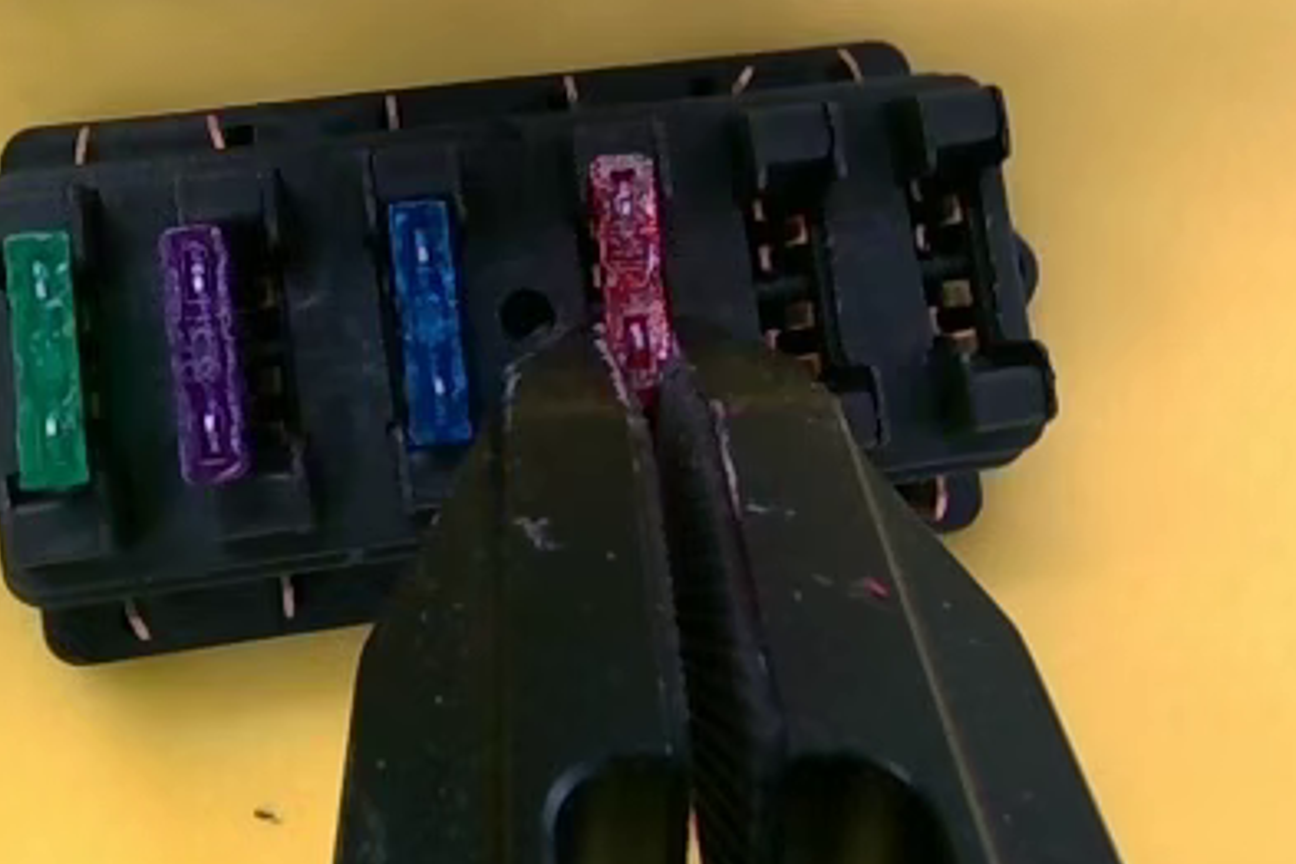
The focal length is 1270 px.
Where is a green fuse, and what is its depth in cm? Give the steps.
Location: (41, 258)
Opposite edges: (37, 231), (55, 488)
Size in pixels = √((55 - 37)² + (488 - 231)²) = 258 px
True size ≈ 2.3 cm
Depth = focal length · true size / size in pixels = 1270 · 2.3 / 258 = 11.3 cm
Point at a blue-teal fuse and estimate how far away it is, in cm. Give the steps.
Location: (423, 235)
Opposite edges: (418, 201), (440, 444)
Size in pixels = √((440 - 418)² + (444 - 201)²) = 244 px
True size ≈ 2.2 cm
Depth = focal length · true size / size in pixels = 1270 · 2.2 / 244 = 11.5 cm
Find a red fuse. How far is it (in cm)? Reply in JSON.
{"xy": [621, 179], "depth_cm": 11.5}
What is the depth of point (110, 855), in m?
0.124
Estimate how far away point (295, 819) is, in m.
0.125
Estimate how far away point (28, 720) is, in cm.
12.6
